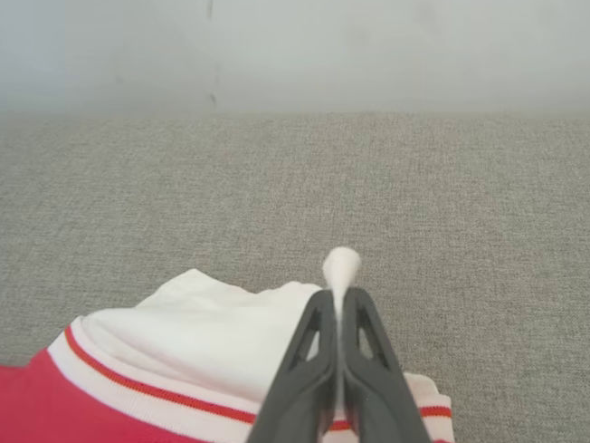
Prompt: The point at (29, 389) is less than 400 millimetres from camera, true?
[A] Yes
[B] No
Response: [A] Yes

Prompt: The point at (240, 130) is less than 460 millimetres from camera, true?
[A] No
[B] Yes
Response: [B] Yes

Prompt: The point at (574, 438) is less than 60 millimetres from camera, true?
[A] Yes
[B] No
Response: [B] No

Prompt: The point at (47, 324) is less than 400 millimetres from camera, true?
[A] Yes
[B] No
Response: [A] Yes

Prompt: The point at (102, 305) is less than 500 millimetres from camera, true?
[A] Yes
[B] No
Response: [A] Yes

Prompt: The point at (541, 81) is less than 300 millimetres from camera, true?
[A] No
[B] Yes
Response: [A] No

